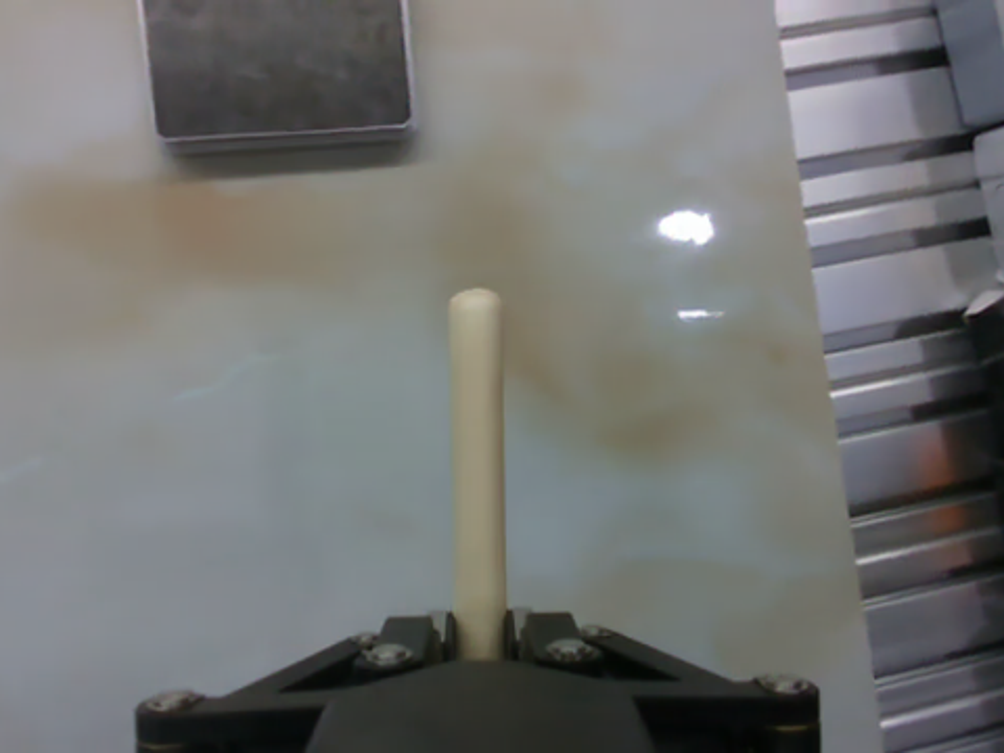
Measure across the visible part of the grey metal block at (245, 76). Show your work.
Actual size ≈ 10.1 cm
Edge pixels: (151, 76), (413, 76)
Apparent size = 413 - 151 = 262 px
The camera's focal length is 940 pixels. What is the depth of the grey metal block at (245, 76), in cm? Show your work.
Distance from the camera = focal length × actual size / apparent size = 940 × 10.1 / 262 = 36.2 cm
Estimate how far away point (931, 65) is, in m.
0.431
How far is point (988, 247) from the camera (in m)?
0.439
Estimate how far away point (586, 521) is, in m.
0.418
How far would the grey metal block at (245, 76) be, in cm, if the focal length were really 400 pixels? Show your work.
Distance from the camera = focal length × actual size / apparent size = 400 × 10.1 / 262 = 15.4 cm
